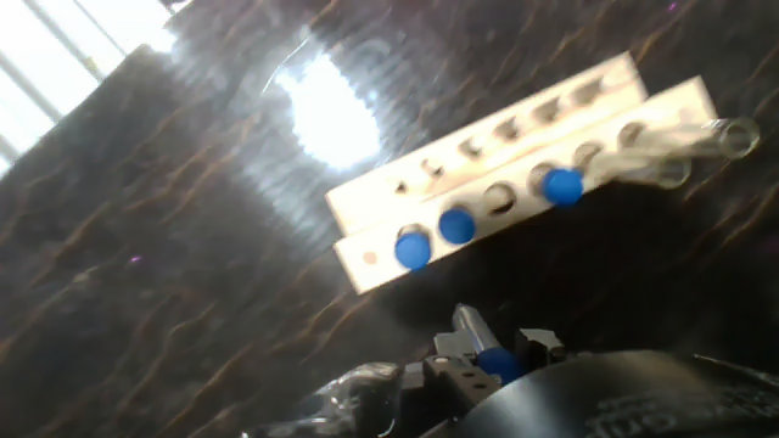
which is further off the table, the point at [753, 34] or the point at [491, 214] The point at [491, 214]
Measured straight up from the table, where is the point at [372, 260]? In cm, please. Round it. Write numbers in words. Eight centimetres
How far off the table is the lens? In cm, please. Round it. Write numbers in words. Forty-one centimetres
